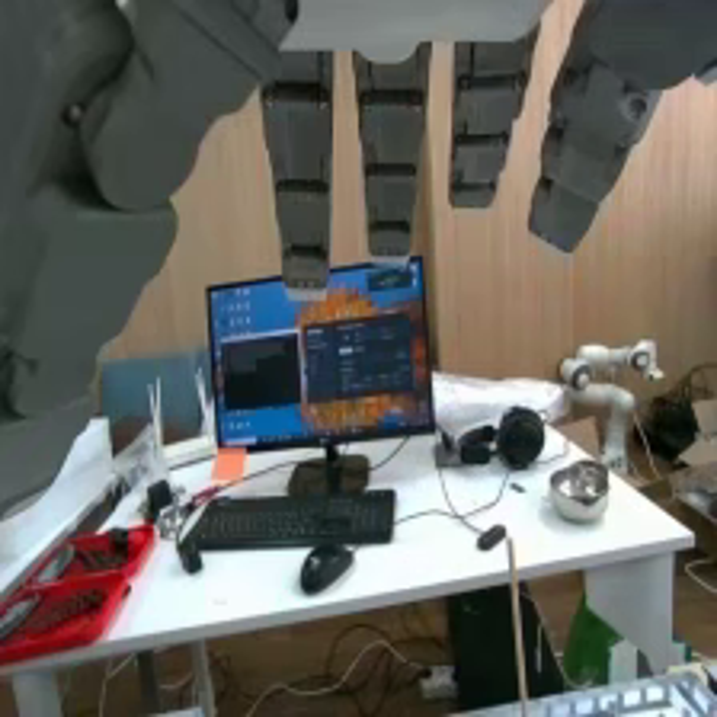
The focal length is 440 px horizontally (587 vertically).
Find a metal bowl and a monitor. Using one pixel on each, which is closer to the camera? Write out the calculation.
Metal bowl: pixel (577, 491), depth ≈ 83.5 cm
Monitor: pixel (353, 363), depth ≈ 107.5 cm
Compare the depths: 83.5 < 107.5
Closer: metal bowl
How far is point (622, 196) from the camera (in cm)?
273.8
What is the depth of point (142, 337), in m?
2.67
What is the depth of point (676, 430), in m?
2.73
